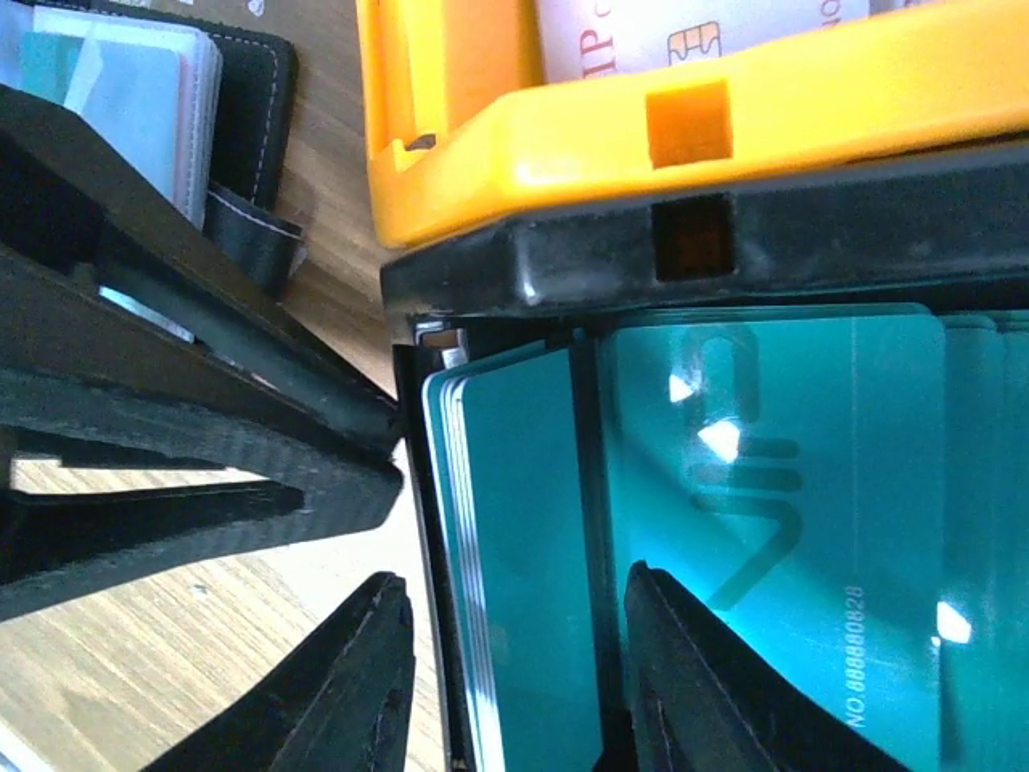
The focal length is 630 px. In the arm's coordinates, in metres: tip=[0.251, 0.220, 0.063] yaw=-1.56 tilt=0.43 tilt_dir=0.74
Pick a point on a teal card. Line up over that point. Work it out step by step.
Teal card: pixel (774, 446)
Spot straight below the gripper: (520, 604)
Error right in the image ≈ 0.036 m
Error up in the image ≈ 0.022 m
Image right, in the arm's axes = (cos(yaw), sin(yaw)) = (cos(-1.56), sin(-1.56)) = (0.011, -1.000)
Image up, in the arm's axes = (-sin(yaw), cos(yaw)) = (1.000, 0.011)
Move = error right × image right + error up × image up = 0.036 × (0.011, -1.000) + 0.022 × (1.000, 0.011) = (0.022, -0.036) m
Goal = tip + move = (0.251, 0.220) + (0.022, -0.036) = (0.273, 0.184) m
Length of the move = √(0.022² + (-0.036)²) = 0.042 m
Lined up to begin with (within 0.02 m)? 0.042 ≥ 0.02, so no
